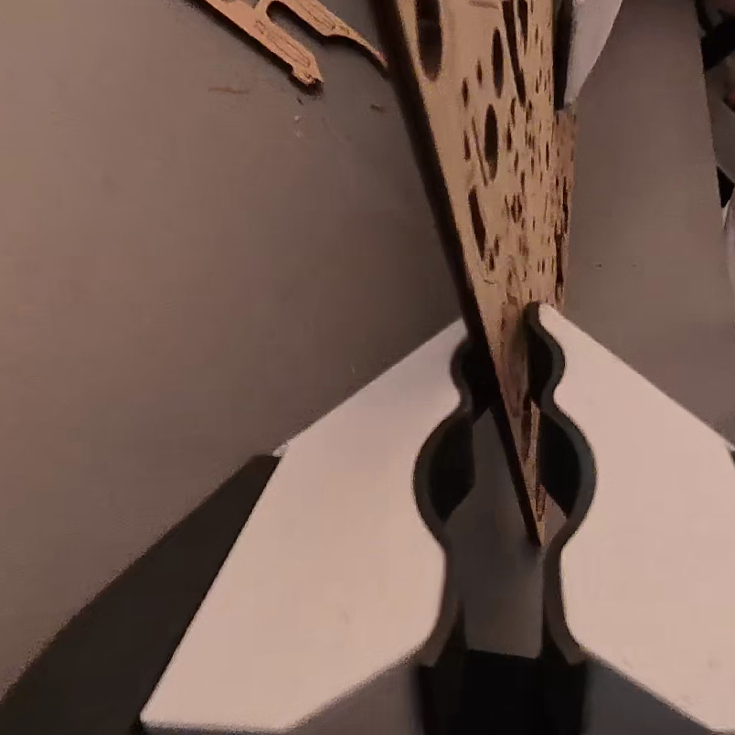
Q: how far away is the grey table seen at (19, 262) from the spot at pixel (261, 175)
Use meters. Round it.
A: 0.06 metres
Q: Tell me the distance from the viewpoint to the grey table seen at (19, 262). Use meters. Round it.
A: 0.16 metres
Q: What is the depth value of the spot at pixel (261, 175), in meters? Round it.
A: 0.19 metres
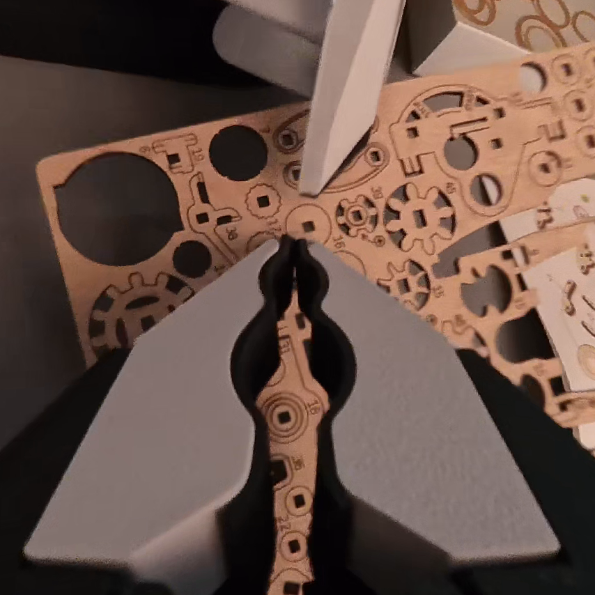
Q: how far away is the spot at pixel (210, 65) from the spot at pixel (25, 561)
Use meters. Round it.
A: 0.18 metres
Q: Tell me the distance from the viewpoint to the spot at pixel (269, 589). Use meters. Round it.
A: 0.15 metres
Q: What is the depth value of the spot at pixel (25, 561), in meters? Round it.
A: 0.06 metres
